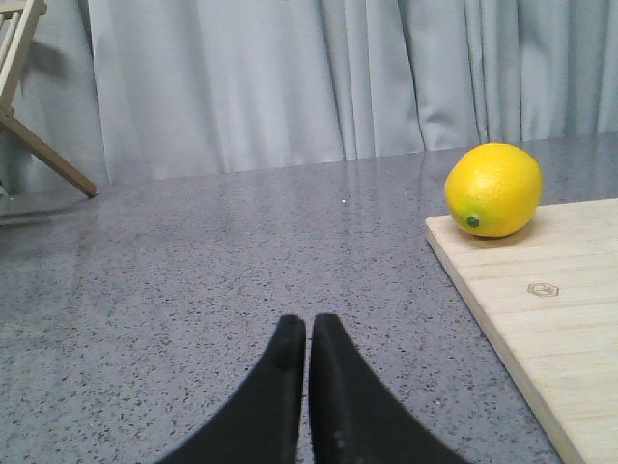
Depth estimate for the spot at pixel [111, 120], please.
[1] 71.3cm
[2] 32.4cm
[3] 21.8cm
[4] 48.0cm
1
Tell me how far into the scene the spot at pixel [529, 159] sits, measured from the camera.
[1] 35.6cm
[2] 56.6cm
1
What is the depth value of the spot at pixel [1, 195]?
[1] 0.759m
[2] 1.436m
1
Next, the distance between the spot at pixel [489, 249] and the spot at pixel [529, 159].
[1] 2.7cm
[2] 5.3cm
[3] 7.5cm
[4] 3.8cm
3
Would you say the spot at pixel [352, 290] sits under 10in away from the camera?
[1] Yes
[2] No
2
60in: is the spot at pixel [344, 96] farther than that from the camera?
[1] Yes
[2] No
2
